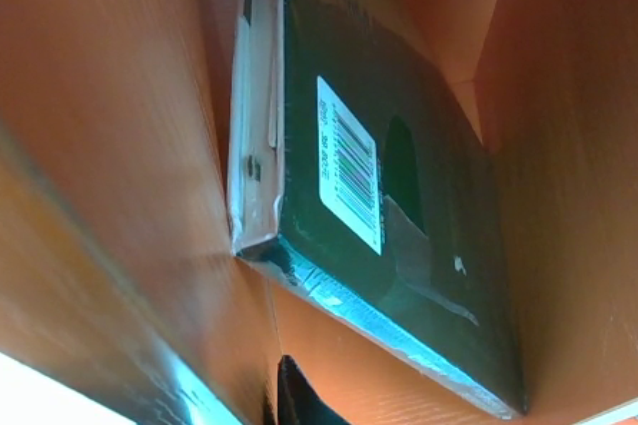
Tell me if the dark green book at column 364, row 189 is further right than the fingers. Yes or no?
yes

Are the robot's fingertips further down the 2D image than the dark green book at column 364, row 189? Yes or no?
yes

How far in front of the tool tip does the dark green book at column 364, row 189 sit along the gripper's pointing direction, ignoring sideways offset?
approx. 43 millimetres

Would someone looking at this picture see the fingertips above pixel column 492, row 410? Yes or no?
yes

